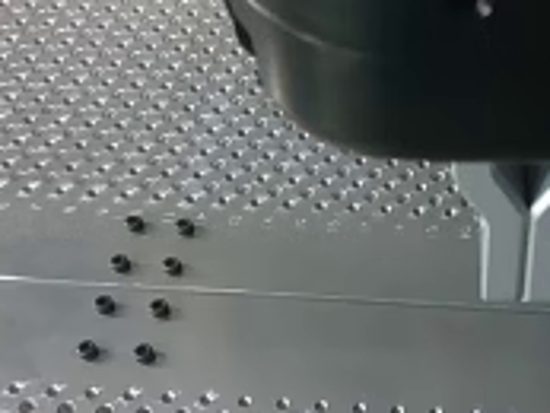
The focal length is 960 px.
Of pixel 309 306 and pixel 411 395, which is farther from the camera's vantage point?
pixel 309 306

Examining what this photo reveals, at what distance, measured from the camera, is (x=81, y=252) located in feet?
1.942

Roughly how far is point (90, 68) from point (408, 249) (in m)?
0.274

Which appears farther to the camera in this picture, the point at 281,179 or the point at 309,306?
the point at 281,179

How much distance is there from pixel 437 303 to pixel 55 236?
0.230 m

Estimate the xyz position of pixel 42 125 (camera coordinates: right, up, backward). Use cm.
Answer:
(-14.8, 5.2, -67.1)

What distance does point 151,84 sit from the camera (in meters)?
0.688

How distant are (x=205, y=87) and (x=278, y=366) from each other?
236 mm

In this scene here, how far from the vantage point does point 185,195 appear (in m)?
0.613

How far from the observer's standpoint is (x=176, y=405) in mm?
513

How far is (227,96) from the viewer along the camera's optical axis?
67.1 cm

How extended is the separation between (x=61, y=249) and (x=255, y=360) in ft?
0.472

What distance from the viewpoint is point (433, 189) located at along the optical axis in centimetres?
59.3

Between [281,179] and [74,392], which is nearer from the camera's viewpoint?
[74,392]

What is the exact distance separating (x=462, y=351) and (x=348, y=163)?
15.9 centimetres

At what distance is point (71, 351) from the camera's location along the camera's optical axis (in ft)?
1.789

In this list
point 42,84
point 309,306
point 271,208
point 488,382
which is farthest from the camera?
point 42,84

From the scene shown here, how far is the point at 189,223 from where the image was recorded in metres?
0.595

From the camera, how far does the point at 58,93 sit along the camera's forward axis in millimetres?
691

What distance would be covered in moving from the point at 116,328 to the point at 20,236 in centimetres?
9.5

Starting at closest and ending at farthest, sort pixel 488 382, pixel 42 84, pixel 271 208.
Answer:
pixel 488 382
pixel 271 208
pixel 42 84

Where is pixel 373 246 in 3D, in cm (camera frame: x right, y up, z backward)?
(5.7, -2.3, -56.8)

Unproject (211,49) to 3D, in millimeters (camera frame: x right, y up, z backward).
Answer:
(-43, 111, -706)
